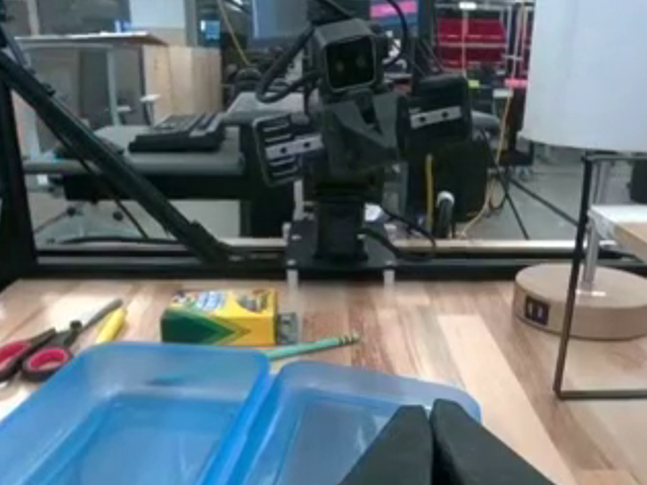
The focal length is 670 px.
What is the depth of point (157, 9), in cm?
297.1
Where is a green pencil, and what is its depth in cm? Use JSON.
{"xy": [331, 344], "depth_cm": 58.6}
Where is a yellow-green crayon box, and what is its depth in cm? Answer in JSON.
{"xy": [212, 317], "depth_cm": 57.5}
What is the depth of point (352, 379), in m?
0.47
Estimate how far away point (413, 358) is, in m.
0.57
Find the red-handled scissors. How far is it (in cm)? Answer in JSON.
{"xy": [33, 356], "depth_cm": 53.5}
